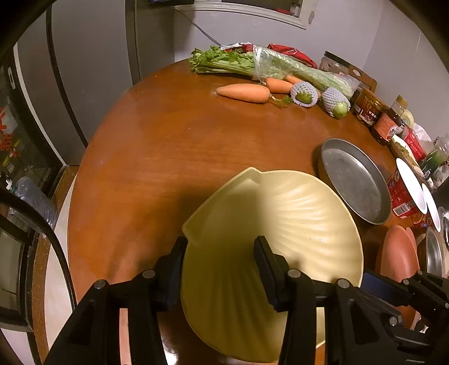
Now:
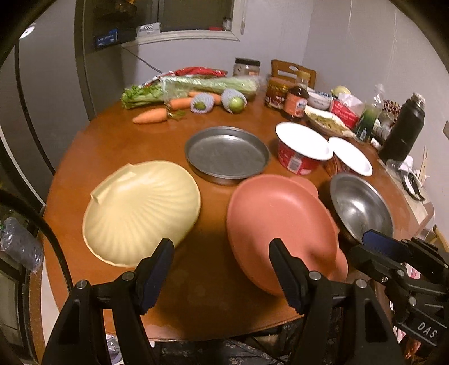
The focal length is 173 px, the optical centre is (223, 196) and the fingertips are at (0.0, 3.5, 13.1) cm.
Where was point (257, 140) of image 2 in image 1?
[375, 171]
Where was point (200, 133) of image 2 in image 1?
[326, 142]
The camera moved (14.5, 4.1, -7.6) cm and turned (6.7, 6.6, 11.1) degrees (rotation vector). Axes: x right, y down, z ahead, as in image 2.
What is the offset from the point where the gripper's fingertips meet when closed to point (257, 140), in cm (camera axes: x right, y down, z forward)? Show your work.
In image 1: (375, 171)
Lens distortion: too large to triangulate
Estimated depth ≈ 30.0 cm
Right of the camera ≈ 6.3 cm
Down from the camera ≈ -10.2 cm
From the fingertips = (right, down, depth) - fingertips = (6.3, -10.2, 30.0) - (0.0, 3.5, 13.1) = (6.3, -13.7, 16.9) cm
Between the fingers? no
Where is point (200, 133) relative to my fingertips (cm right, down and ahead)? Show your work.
In image 1: (326, 142)
Lens distortion: too large to triangulate
Estimated depth ≈ 29.6 cm
Right of the camera ≈ -4.0 cm
Down from the camera ≈ -11.4 cm
From the fingertips = (right, down, depth) - fingertips = (-4.0, -11.4, 29.6) - (0.0, 3.5, 13.1) = (-4.0, -14.9, 16.5) cm
Between the fingers? no
